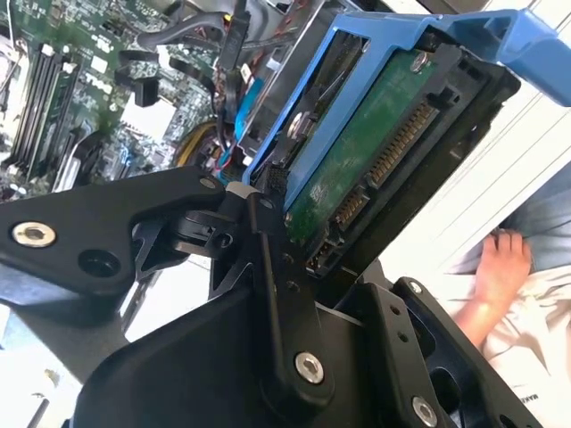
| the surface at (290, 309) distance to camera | 75 millimetres |
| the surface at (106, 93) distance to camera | 357 millimetres |
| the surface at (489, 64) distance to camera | 79 millimetres |
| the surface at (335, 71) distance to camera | 150 millimetres |
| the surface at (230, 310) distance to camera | 77 millimetres |
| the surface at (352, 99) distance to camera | 118 millimetres |
